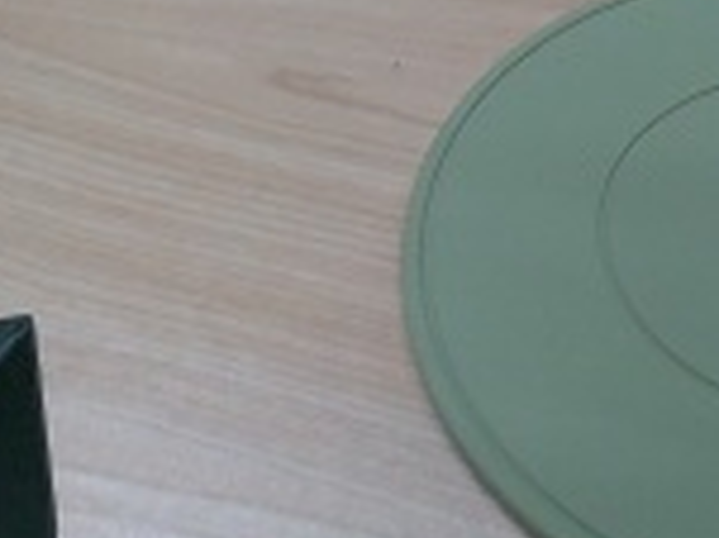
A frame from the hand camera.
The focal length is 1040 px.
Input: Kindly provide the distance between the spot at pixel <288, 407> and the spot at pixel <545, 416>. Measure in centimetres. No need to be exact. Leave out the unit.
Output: 5
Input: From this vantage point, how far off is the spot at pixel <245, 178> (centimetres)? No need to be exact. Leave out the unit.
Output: 23
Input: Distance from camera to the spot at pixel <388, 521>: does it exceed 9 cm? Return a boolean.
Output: true
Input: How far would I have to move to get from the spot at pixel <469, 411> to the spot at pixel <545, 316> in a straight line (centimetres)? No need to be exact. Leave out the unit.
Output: 2
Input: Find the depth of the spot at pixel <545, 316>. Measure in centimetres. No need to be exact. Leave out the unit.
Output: 19
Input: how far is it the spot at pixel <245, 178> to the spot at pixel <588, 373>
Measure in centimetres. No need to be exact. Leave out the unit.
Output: 9
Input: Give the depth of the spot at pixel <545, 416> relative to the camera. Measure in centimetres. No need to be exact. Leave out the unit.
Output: 18
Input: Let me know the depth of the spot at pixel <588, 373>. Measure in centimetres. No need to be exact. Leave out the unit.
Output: 18
